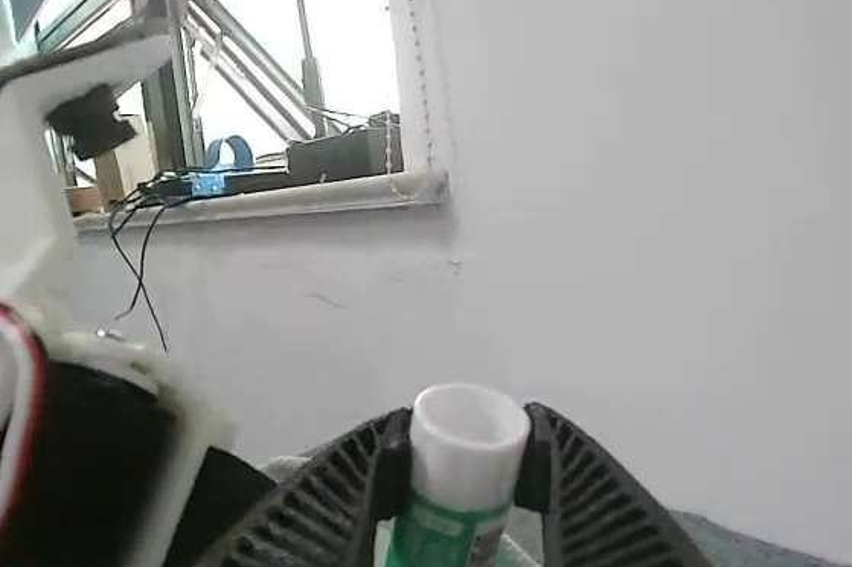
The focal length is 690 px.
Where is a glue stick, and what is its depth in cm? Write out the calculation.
Position in the image: (444, 531)
Opposite edges: (402, 513), (501, 532)
Span in pixels = sqrt((501 - 402)^2 + (532 - 513)^2) = 101 px
True span ≈ 1.8 cm
Distance = focal length * true span / span in pixels = 690 * 1.8 / 101 = 12.3 cm
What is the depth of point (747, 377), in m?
0.487
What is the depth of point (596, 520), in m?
0.097
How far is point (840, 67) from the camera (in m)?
0.404
